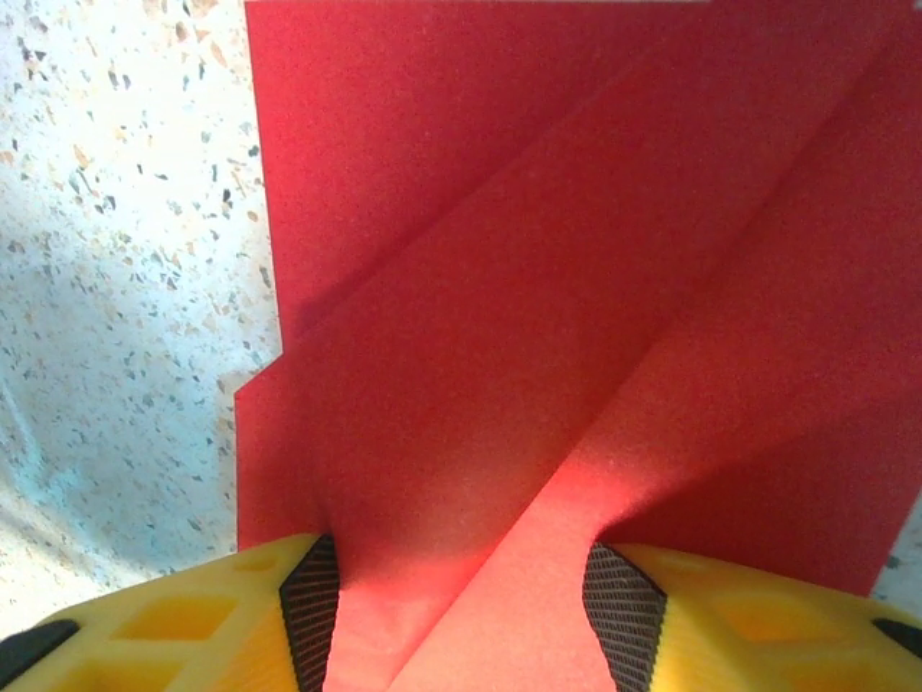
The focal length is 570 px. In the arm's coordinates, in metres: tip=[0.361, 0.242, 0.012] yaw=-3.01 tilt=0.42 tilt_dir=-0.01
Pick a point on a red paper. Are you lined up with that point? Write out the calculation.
Red paper: at (576, 289)
Going straight down, the gripper lands at: (482, 543)
Gap right in the image ~ 0.013 m
Gap up in the image ~ 0.048 m
Image right, in the arm's axes = (cos(yaw), sin(yaw)) = (cos(-3.01), sin(-3.01)) = (-0.991, -0.131)
Image up, in the arm's axes = (-sin(yaw), cos(yaw)) = (0.131, -0.991)
Move = gap right * image right + gap up * image up = 0.013 * (-0.991, -0.131) + 0.048 * (0.131, -0.991) = (-0.007, -0.049) m
Target = tip + move = (0.361, 0.242) + (-0.007, -0.049) = (0.354, 0.193) m
Length of the move = sqrt((-0.007)**2 + (-0.049)**2) = 0.049 m
Lined up (within 0.02 m)? 0.049 >= 0.02, so no
